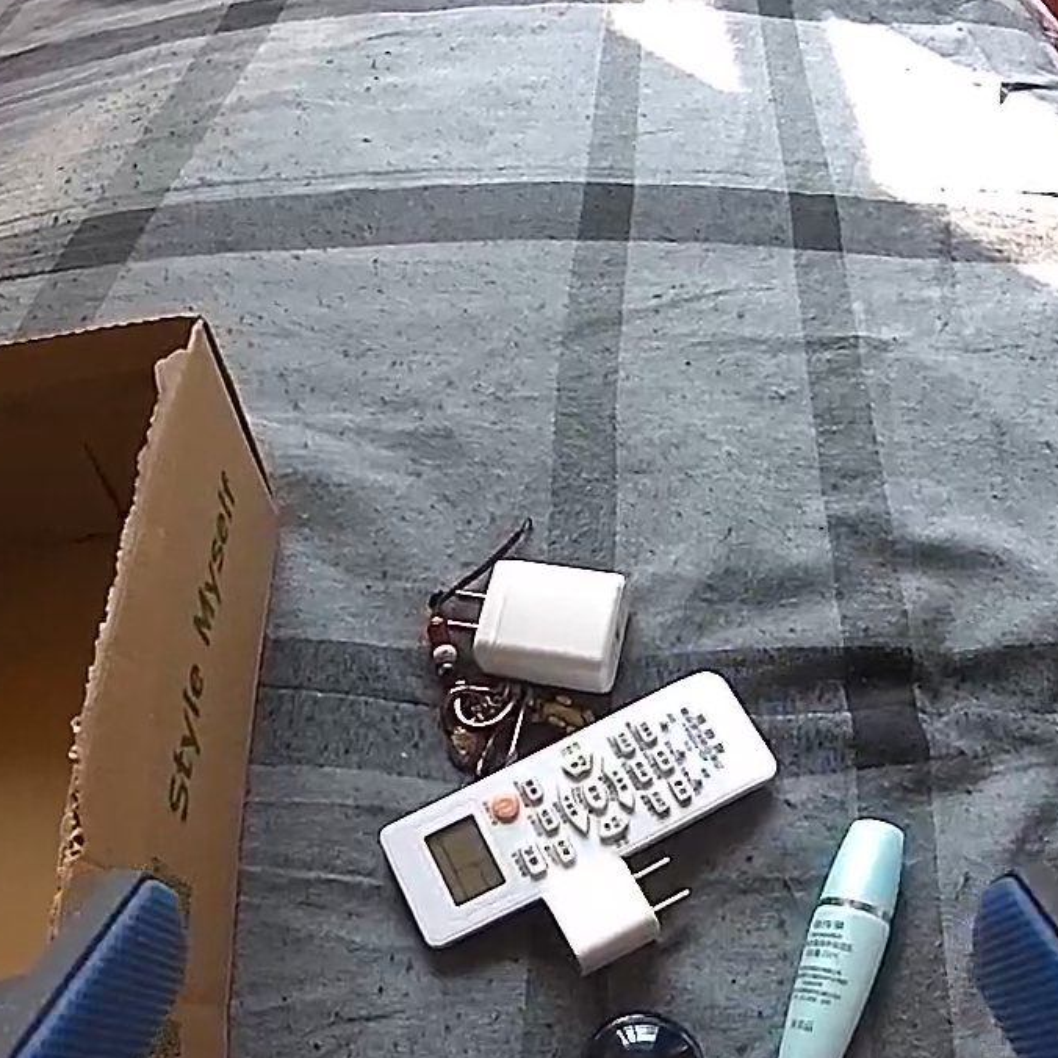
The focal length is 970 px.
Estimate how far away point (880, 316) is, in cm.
46.1
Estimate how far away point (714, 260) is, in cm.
48.4
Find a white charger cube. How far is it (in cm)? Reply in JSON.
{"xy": [557, 629], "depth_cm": 35.1}
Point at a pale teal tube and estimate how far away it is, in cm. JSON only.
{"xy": [839, 949], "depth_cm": 28.5}
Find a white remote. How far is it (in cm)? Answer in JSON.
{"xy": [581, 805], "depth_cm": 32.2}
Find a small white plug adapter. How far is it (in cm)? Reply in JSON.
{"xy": [618, 919], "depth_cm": 29.4}
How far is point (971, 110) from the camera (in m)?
0.561
